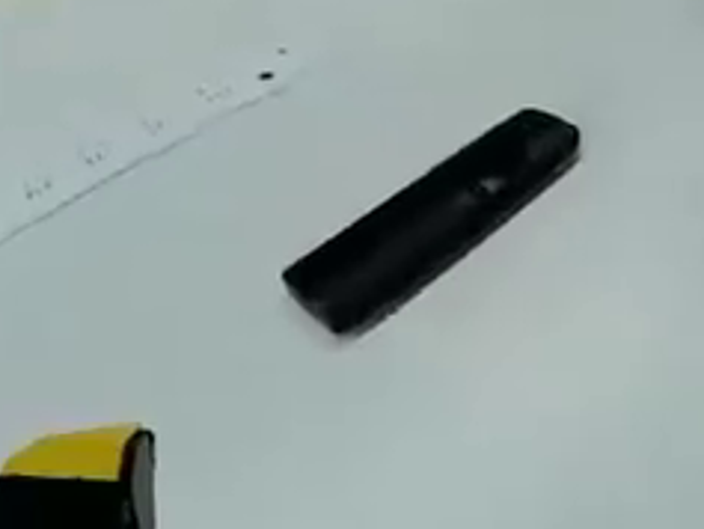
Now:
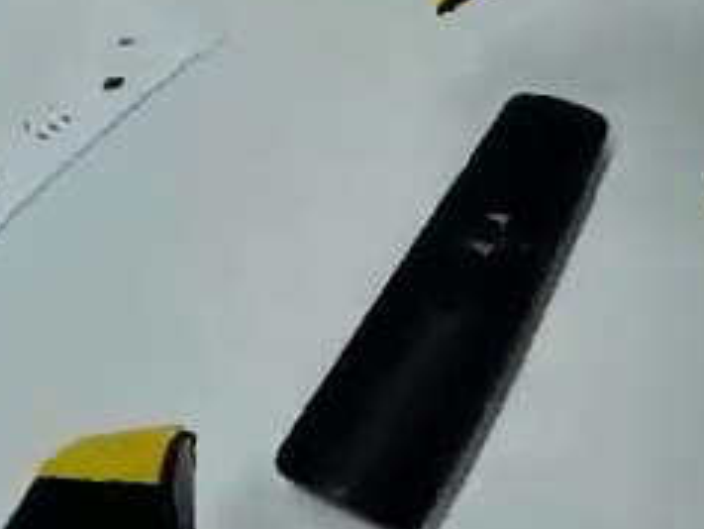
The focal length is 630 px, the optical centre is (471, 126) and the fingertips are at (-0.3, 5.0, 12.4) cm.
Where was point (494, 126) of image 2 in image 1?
[496, 128]
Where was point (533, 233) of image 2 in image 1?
[501, 189]
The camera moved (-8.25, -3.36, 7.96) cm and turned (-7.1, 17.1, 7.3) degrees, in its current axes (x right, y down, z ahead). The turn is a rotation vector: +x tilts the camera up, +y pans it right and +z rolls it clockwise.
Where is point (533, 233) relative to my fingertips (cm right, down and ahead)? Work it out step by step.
Same point in image 1: (501, 189)
Lens distortion: small
Corrected for the turn = (501, 189) rotated by (7.1, -17.1, -7.3) degrees = (313, 119)
Disparity in x = 313 - 533 = -220 px
Pixels from centre = 313 - 471 = -158 px
Depth = (focal length * move right - pixels from centre * move ahead) / disparity = (630 * (-8.25) - (-158) * 7.96) / (-220) = (-5197.5 - (-1257.68)) / (-220) = -3939.82 / (-220) = 17.9 cm
Right of the camera = (x - centre x) * depth / focal length = (533 - 471) * 17.9 / 630 = 1.8 cm
Down from the camera = (y - centre y) * depth / focal length = (233 - 126) * 17.9 / 630 = 3.0 cm
Offset = (right, down, depth) - fingertips = (1.8, 3.0, 17.9) - (-0.3, 5.0, 12.4) = (2.1, -2.0, 5.5) cm
Between the fingers? no
